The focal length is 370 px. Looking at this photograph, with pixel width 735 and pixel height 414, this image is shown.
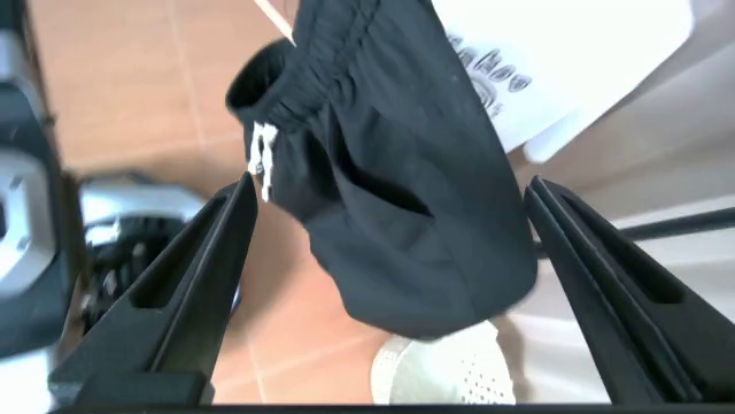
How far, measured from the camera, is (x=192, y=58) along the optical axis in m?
1.34

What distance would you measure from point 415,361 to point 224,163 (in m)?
0.95

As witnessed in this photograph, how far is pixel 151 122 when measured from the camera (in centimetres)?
125.3

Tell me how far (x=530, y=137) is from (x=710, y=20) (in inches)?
12.04

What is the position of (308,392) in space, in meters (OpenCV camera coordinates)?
(-0.183, 0.607, 1.199)

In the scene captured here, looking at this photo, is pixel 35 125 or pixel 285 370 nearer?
pixel 35 125

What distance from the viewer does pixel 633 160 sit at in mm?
709

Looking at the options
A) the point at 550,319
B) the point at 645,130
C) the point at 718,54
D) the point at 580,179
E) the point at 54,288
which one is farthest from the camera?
the point at 550,319

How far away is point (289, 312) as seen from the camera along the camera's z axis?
123.5cm

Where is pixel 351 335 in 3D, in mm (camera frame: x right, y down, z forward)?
(-44, 444, 1274)

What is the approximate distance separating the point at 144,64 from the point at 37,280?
3.823ft

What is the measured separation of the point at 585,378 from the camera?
96.0 cm

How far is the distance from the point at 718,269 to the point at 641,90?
0.32 meters

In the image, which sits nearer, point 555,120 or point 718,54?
point 718,54

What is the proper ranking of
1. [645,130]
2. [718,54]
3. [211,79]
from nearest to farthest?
[718,54], [645,130], [211,79]

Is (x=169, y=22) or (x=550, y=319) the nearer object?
(x=550, y=319)

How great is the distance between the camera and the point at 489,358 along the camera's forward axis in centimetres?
117.3

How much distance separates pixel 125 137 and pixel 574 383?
155.5 centimetres

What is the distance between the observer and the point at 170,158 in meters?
1.24

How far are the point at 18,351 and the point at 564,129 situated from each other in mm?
835

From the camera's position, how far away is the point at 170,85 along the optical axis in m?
1.29

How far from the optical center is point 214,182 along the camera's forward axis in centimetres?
126.2

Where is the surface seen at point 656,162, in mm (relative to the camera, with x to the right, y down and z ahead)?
(516, -75, 650)
